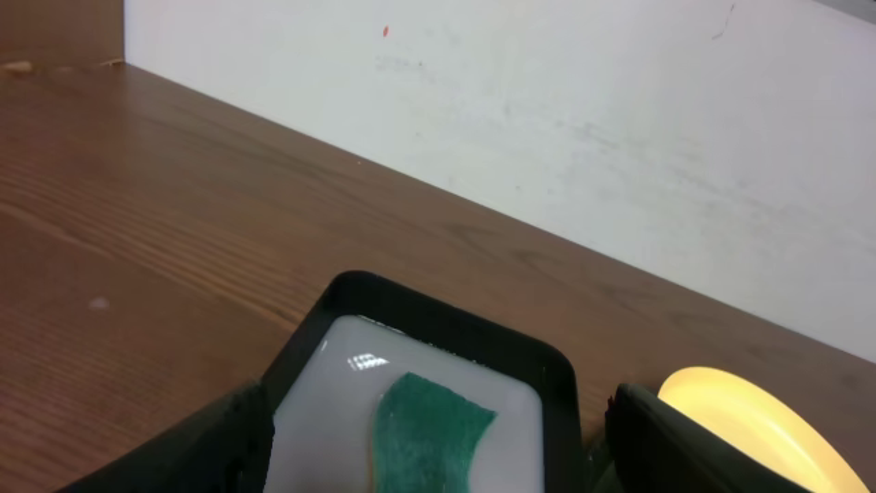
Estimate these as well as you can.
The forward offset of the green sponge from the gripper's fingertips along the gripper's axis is eleven centimetres.
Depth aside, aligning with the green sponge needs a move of one centimetre left and thirteen centimetres down.
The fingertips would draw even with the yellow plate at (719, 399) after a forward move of twenty centimetres.
